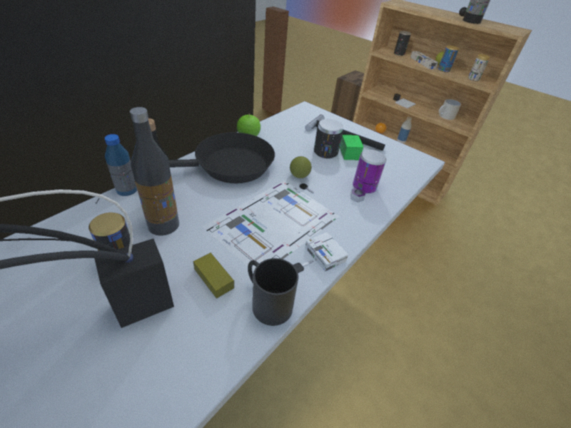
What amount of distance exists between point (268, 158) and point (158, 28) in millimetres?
571

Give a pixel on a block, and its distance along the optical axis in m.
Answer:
(351, 147), 1.097 m

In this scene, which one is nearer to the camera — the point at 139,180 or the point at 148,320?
the point at 148,320

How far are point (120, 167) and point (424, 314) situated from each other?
1459 mm

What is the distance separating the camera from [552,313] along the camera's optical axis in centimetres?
169.7

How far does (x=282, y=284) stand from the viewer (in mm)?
702

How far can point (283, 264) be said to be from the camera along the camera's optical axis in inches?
25.98

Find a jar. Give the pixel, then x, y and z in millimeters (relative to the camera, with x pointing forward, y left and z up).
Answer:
(328, 138), at (1070, -136, 237)

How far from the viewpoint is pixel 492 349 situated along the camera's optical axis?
1523 mm

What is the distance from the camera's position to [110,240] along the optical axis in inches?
25.92

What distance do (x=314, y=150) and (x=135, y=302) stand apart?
29.12 inches

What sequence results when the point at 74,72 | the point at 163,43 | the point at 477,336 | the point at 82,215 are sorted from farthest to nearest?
1. the point at 477,336
2. the point at 163,43
3. the point at 74,72
4. the point at 82,215

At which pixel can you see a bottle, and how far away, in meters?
(119, 166), 0.845 meters

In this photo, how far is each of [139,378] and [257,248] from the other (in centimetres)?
35.5

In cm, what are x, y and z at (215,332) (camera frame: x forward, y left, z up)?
(64.6, 13.2, -22.6)

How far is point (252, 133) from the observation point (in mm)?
1136

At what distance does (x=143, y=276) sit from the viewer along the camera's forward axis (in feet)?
1.90

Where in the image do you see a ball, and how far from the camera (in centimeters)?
(300, 167), 98.5 centimeters

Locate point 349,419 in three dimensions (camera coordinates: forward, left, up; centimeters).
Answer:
(126.6, -23.8, -76.8)

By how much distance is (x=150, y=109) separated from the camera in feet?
4.08
